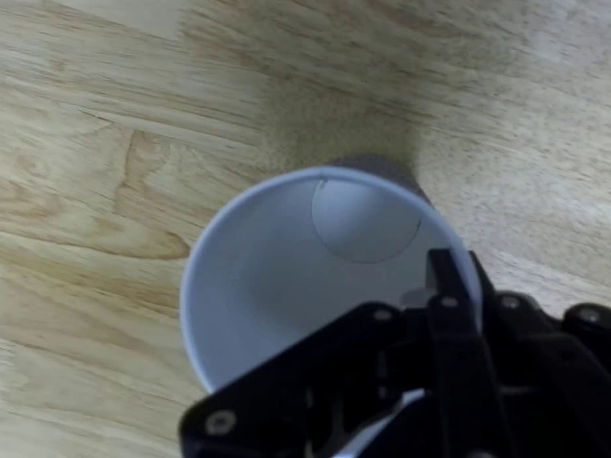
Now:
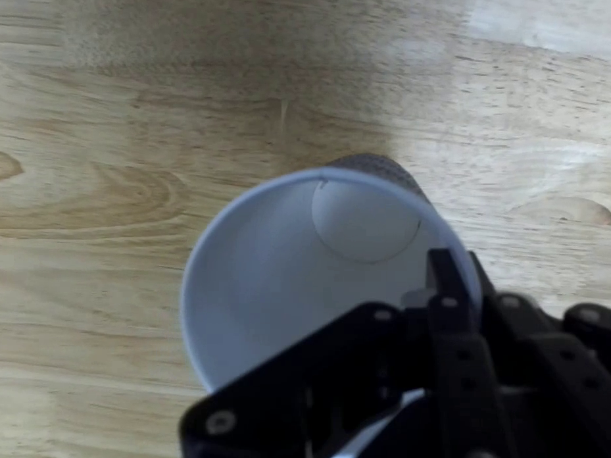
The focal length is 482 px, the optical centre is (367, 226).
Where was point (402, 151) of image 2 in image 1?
hidden
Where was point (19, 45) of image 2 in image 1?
[218, 139]
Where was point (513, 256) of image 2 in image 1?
out of view
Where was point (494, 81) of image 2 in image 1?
out of view
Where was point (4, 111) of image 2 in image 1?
[188, 197]
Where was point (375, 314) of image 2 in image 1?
on the gripper
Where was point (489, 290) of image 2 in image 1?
on the gripper
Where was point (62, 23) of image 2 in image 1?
[264, 125]
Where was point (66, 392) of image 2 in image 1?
out of view
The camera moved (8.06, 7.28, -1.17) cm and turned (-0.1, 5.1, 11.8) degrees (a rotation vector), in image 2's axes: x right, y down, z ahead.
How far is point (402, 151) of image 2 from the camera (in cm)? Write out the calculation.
Match in image 1: hidden, so can't triangulate
Estimated depth: about 29.9 cm
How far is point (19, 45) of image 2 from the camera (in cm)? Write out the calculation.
Match in image 1: (218, 139)
Lens distortion: small
Without the rotation = (218, 139) rotated by (0.1, -5.1, -11.8) degrees = (154, 173)
Shift in x = 154 - 19 = 135 px
Pixels from centre = 154 - 367 = -213 px
Depth = (focal length * move right - pixels from centre * move ahead) / shift = (482 * 8.06 - (-213) * (-1.17)) / 135 = (3884.92 - 249.21) / 135 = 3635.71 / 135 = 26.9 cm
